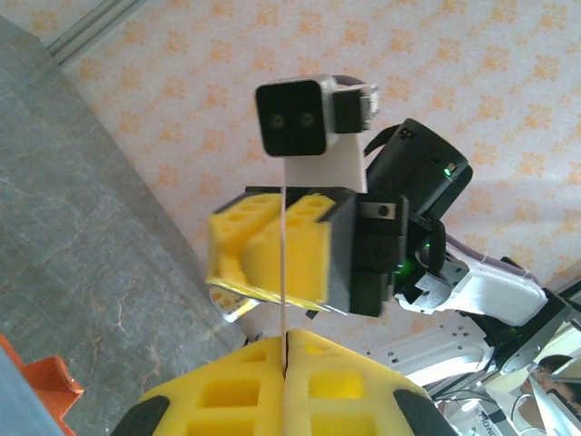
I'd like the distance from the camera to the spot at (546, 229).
The spot at (546, 229) is at a depth of 71.6 centimeters.
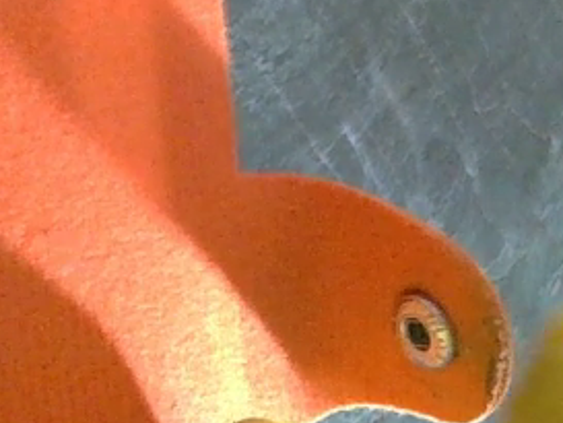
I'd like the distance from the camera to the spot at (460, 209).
The spot at (460, 209) is at a depth of 15.4 centimeters.
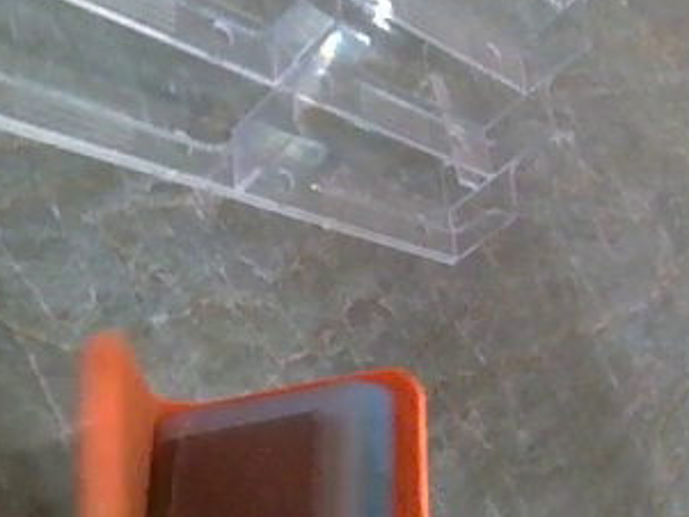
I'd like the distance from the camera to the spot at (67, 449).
The spot at (67, 449) is at a depth of 20.9 centimeters.
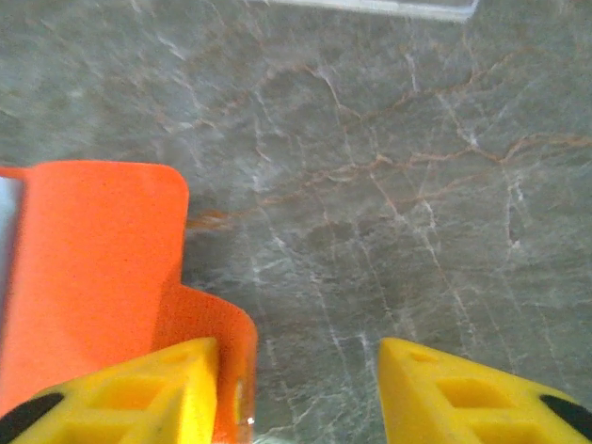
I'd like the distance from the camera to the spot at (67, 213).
The spot at (67, 213) is at a depth of 10.8 centimeters.
